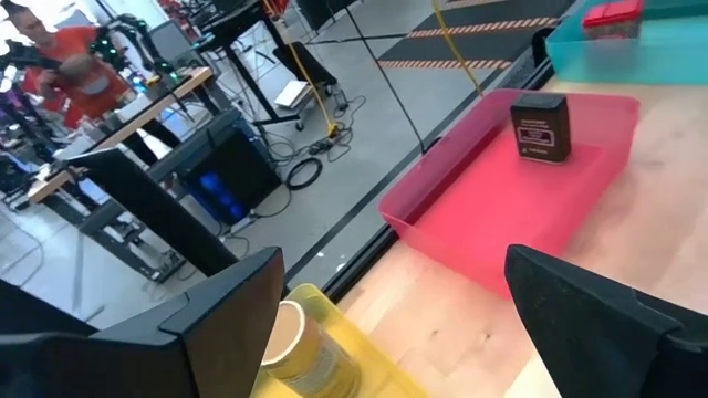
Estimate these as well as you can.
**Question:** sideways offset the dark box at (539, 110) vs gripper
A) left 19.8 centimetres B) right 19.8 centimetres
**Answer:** B)

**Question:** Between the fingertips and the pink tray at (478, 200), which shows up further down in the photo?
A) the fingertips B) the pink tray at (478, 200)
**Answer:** A)

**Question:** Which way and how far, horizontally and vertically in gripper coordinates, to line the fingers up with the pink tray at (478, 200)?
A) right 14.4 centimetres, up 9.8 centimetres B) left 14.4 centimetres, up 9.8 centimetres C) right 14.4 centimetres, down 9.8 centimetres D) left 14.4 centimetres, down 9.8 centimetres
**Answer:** C)

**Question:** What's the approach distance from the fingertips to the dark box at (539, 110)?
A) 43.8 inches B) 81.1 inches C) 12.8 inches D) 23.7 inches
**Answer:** C)

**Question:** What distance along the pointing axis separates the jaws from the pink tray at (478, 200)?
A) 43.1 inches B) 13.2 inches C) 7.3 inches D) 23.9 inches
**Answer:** B)

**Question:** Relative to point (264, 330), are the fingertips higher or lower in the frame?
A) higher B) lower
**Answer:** A)

